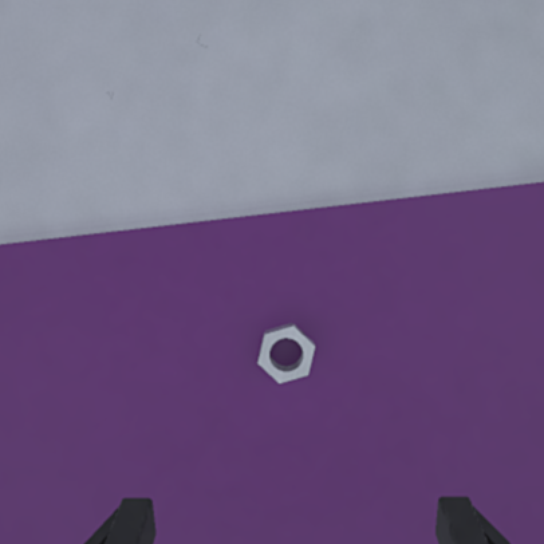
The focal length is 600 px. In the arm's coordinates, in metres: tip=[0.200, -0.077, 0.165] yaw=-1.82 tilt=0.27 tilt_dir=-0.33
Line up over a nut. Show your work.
Nut: at (286, 370)
Going straight down, the gripper lands at: (287, 397)
Error right in the picture ≈ -0.001 m
Error up in the picture ≈ 0.011 m
Picture right, in the arm's axes = (cos(yaw), sin(yaw)) = (cos(-1.82), sin(-1.82)) = (-0.247, -0.969)
Picture up, in the arm's axes = (-sin(yaw), cos(yaw)) = (0.969, -0.247)
Move = error right × picture right + error up × picture up = -0.001 × (-0.247, -0.969) + 0.011 × (0.969, -0.247) = (0.011, -0.002) m
Target = tip + move = (0.200, -0.077) + (0.011, -0.002) = (0.211, -0.079) m
Length of the move = √(0.011² + (-0.002)²) = 0.011 m
Lined up already (within 0.02 m)? 0.011 < 0.02, so yes
